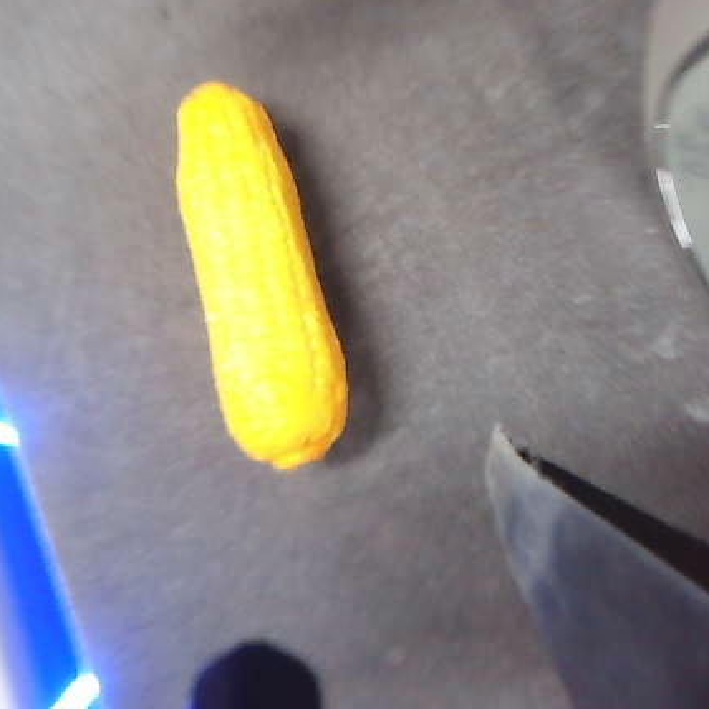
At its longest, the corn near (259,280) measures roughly 0.13 meters.
